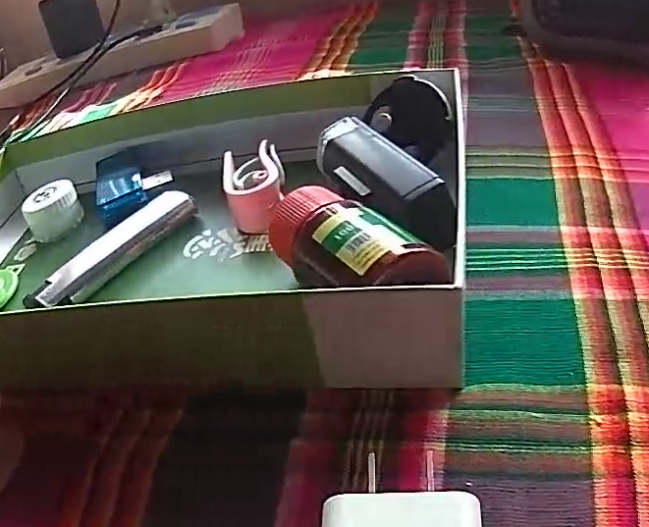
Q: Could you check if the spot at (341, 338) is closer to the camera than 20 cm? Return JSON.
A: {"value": true}
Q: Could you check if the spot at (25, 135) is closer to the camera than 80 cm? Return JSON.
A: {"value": true}
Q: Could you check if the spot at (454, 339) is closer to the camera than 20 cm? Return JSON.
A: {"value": true}
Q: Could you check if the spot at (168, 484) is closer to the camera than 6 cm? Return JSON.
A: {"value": false}
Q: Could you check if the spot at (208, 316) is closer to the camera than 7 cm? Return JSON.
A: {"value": false}
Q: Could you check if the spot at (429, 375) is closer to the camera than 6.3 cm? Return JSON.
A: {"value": false}
